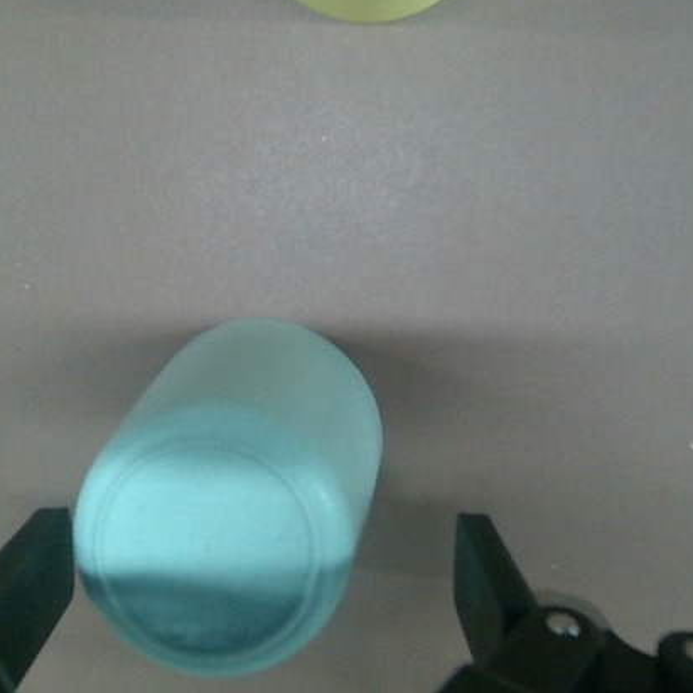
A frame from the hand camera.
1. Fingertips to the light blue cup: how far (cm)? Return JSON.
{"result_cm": 4.9}
